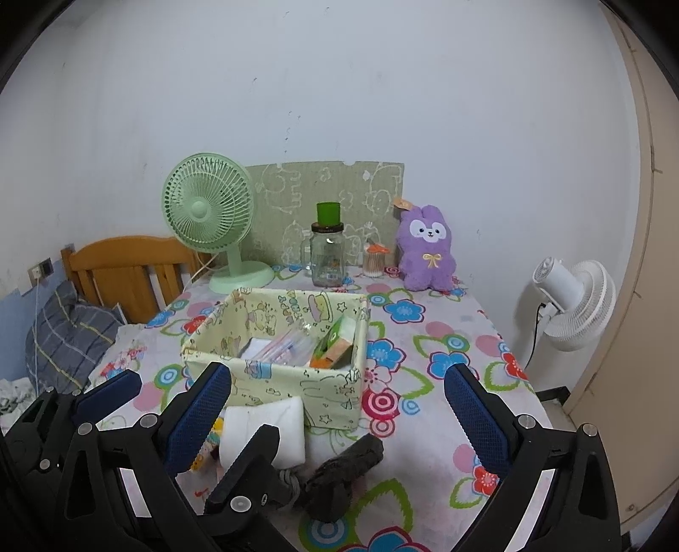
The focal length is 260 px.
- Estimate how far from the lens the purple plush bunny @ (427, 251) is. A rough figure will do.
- From the lens, the purple plush bunny @ (427, 251) is about 56 centimeters away.
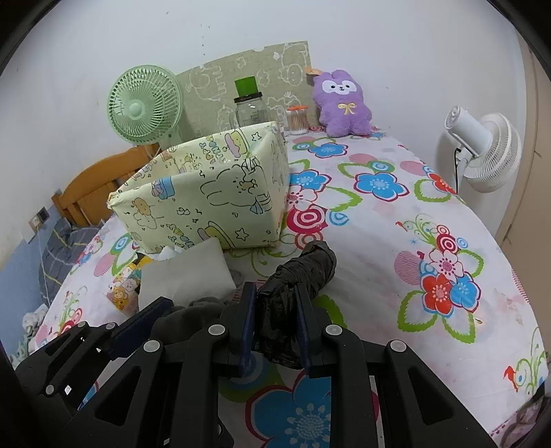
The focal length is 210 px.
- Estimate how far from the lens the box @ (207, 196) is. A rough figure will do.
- From the lens, the box @ (207, 196) is about 18 centimeters away.
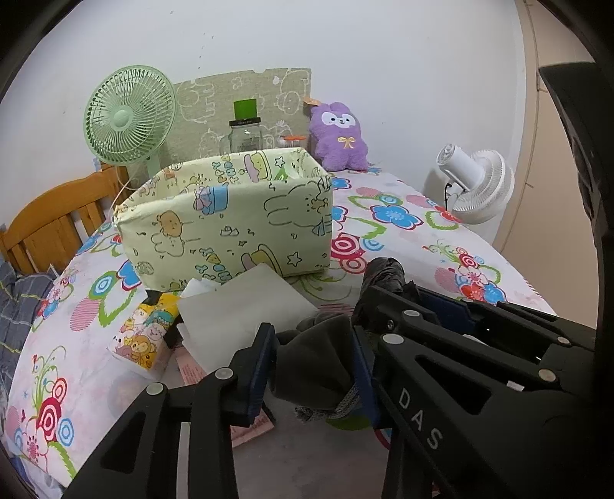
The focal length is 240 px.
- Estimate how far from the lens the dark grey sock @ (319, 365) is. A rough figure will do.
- From the lens, the dark grey sock @ (319, 365) is about 10 centimeters away.
